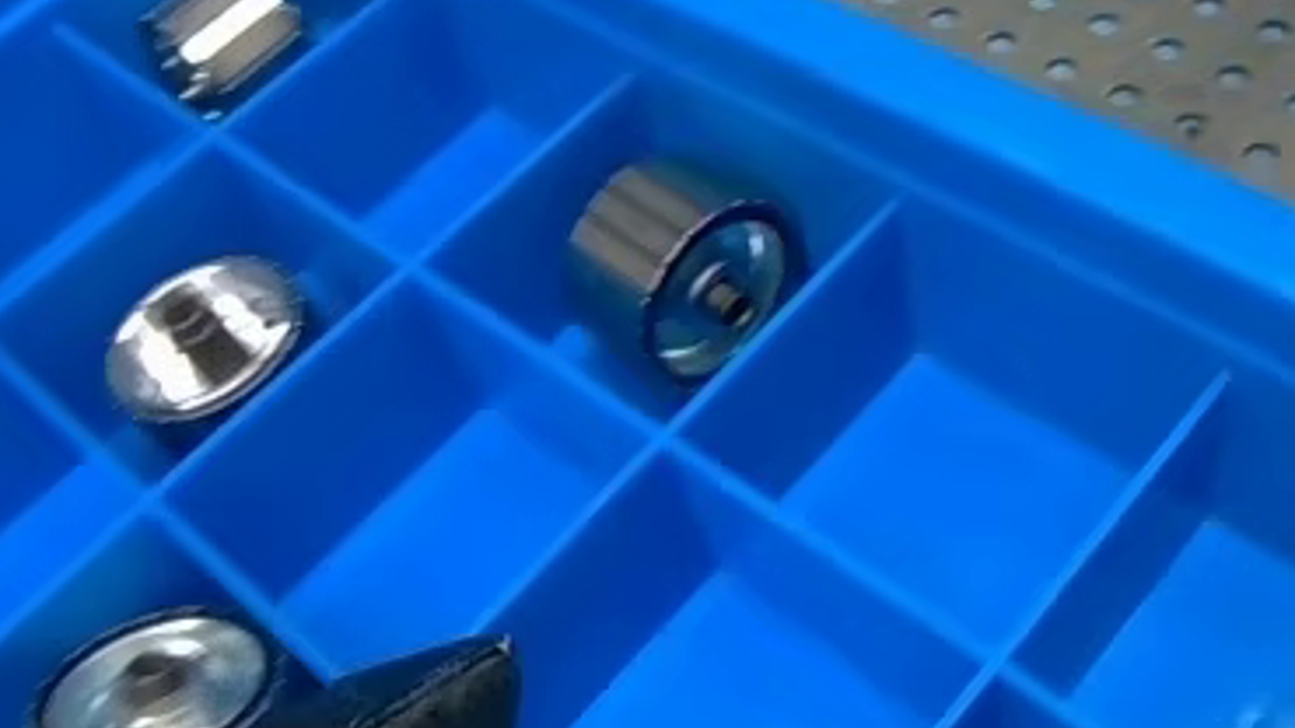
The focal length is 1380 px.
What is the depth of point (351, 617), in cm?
21.5
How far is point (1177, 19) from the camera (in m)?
0.277
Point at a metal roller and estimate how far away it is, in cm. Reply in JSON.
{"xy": [680, 257], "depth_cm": 20.7}
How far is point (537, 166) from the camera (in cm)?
21.7
